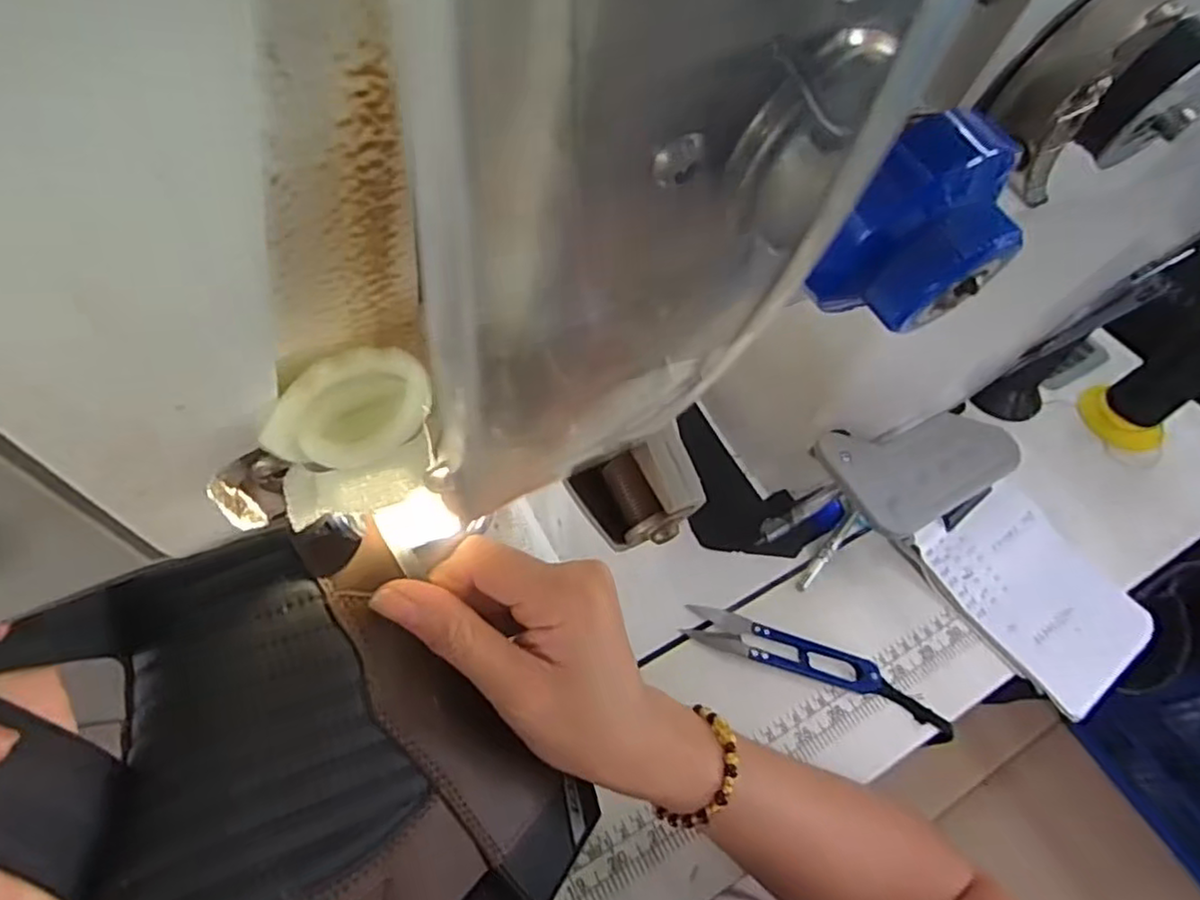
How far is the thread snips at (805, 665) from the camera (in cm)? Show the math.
Endpoints: (686, 608), (952, 727)
True size ≈ 17.8 cm
Size in pixels = sqrt((952 - 686)^2 + (727 - 608)^2) = 291 px
Focal length ≈ 680 px
Distance = focal length * true size / size in pixels = 680 * 17.8 / 291 = 41.6 cm
